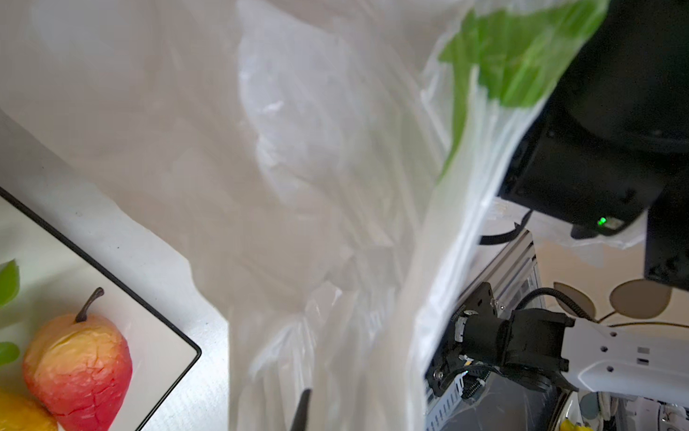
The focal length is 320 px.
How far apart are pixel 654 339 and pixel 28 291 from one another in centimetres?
52.2

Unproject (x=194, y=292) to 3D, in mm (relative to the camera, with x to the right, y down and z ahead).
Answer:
(-123, 59, 245)

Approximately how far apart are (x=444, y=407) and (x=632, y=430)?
3.426 feet

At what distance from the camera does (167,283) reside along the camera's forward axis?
9.14 inches

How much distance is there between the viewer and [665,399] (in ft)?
1.006

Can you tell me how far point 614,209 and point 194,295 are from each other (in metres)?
0.264

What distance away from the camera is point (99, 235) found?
0.207m

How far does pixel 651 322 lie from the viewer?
1.958 ft

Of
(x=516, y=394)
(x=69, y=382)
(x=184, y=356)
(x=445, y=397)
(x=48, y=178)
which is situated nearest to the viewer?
(x=69, y=382)

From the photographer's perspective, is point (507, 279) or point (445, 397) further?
point (507, 279)

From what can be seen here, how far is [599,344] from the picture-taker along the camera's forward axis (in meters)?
0.343

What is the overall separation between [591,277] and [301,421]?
75.4 centimetres

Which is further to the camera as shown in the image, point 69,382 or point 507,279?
point 507,279

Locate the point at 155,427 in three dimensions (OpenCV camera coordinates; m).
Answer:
(-0.143, 0.149, 0.219)

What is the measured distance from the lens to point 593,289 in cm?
64.2

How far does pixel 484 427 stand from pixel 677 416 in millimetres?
902

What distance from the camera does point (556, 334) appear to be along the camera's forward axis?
0.374 meters

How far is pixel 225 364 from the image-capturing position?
0.843ft

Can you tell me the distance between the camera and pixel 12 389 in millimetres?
162

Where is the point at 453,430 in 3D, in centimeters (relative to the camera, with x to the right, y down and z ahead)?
(15.9, 29.8, 46.2)

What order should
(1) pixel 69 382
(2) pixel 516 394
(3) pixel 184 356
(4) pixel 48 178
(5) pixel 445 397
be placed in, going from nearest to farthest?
1. (1) pixel 69 382
2. (4) pixel 48 178
3. (3) pixel 184 356
4. (5) pixel 445 397
5. (2) pixel 516 394

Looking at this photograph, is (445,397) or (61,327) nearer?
(61,327)

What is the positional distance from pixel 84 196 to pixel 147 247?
0.051 meters
